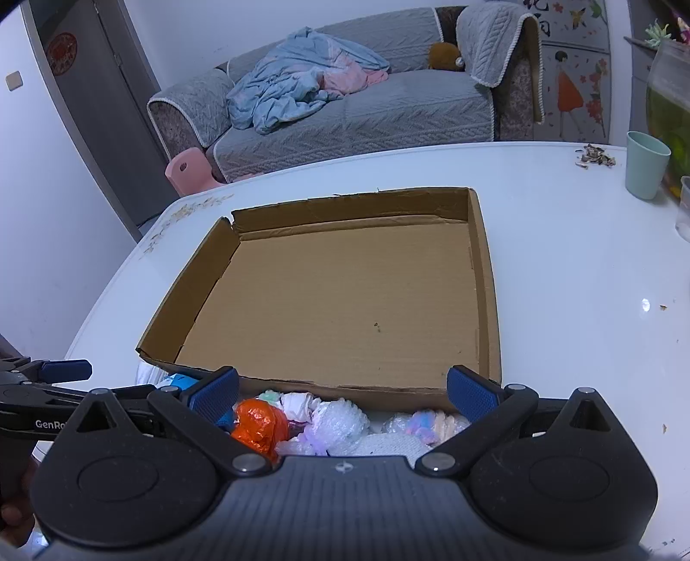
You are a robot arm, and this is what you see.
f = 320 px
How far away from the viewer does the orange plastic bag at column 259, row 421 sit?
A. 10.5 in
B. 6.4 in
B.
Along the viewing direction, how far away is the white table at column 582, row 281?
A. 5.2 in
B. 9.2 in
B.
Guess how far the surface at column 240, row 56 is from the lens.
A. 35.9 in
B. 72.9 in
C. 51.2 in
C.
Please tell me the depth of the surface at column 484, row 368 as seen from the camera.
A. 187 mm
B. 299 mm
A.
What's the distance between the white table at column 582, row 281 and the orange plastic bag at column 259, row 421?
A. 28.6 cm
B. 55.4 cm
A.
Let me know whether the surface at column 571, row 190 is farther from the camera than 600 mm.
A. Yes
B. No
B.
